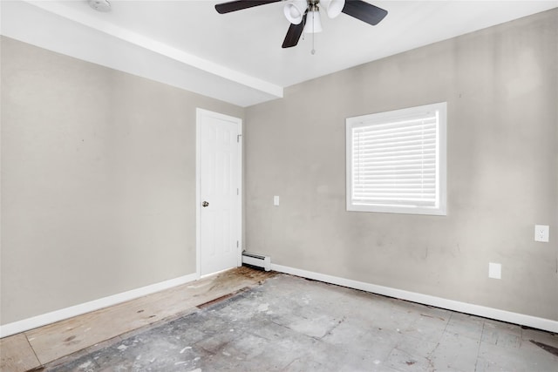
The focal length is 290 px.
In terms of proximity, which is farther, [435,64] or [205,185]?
[205,185]

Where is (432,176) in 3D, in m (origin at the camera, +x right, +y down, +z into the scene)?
(1.54, -0.10, 2.89)

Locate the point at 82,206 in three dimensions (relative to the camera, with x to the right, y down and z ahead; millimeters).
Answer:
(-1941, 198, 2838)

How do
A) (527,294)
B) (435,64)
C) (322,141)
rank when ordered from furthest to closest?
(322,141) > (435,64) > (527,294)

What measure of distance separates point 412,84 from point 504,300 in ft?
7.28

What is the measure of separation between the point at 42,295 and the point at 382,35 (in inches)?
155

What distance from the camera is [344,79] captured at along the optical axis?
3.51 metres

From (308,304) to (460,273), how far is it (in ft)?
4.92

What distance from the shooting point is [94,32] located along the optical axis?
239 cm

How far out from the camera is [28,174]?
99.4 inches

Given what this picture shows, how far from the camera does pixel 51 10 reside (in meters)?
2.11

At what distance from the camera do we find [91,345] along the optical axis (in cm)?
226

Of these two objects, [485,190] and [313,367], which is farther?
[485,190]

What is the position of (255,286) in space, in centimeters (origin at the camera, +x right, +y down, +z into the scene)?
(-29, 124, 355)

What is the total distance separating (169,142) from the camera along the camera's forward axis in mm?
3584

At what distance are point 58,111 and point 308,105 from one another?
2.74 meters

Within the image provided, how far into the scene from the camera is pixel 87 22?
230 centimetres

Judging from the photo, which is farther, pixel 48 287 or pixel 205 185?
pixel 205 185

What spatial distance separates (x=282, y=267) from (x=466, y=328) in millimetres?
2245

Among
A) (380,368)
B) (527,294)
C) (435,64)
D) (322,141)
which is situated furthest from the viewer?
(322,141)

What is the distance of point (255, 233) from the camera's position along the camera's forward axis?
4.45m

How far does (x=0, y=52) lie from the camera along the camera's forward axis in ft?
7.85

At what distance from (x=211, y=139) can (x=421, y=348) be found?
336 centimetres
